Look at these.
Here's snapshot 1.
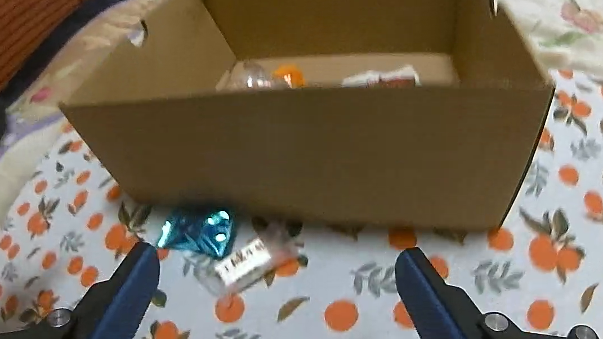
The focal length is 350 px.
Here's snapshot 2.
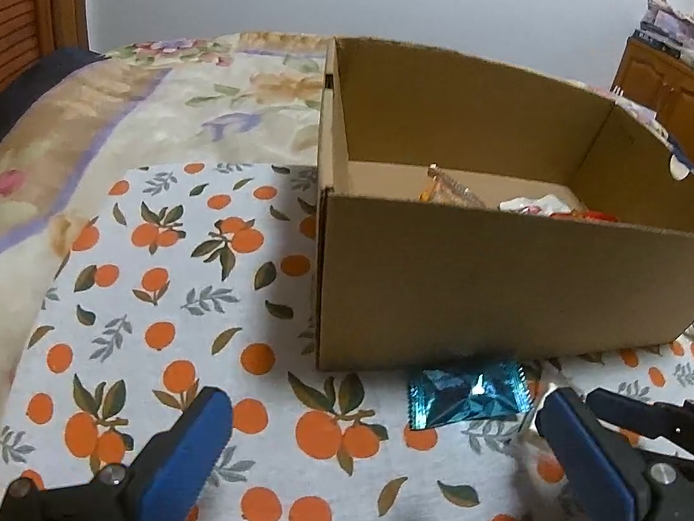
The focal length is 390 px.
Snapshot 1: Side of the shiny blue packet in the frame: left.
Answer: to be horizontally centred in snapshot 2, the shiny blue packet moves left.
